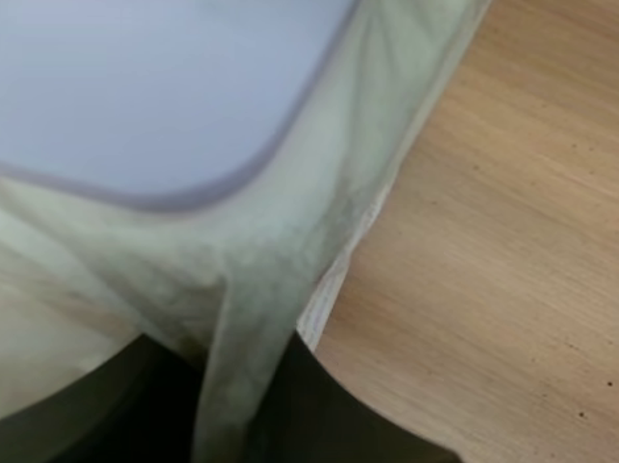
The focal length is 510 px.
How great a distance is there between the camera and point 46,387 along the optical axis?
0.140 meters

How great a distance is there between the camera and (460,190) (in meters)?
0.173

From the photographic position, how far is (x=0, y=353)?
14.1cm

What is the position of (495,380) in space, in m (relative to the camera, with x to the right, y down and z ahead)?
(0.053, 0.043, 0.148)

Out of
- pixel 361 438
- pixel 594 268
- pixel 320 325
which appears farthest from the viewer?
pixel 594 268

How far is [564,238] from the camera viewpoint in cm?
17.3

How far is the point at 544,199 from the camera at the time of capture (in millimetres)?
177

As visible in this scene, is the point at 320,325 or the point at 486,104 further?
the point at 486,104

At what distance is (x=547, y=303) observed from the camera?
162mm

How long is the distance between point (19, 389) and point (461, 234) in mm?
140

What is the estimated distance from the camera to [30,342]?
0.142m

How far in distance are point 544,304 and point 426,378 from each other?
0.047m

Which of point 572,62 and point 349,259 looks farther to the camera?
point 572,62

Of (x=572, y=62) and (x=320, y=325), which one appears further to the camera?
(x=572, y=62)

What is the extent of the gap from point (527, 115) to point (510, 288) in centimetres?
7.0

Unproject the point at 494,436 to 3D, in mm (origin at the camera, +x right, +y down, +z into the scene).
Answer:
(51, 56, 142)

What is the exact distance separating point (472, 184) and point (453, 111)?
0.030 meters

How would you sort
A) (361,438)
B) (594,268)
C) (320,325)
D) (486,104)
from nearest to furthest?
1. (361,438)
2. (320,325)
3. (594,268)
4. (486,104)

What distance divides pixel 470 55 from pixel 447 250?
0.090 meters

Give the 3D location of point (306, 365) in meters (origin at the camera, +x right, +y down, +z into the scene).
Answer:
(-0.001, 0.026, 0.100)

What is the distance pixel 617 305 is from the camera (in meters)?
0.166

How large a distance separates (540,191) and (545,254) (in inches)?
0.93

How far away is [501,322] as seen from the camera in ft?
0.512
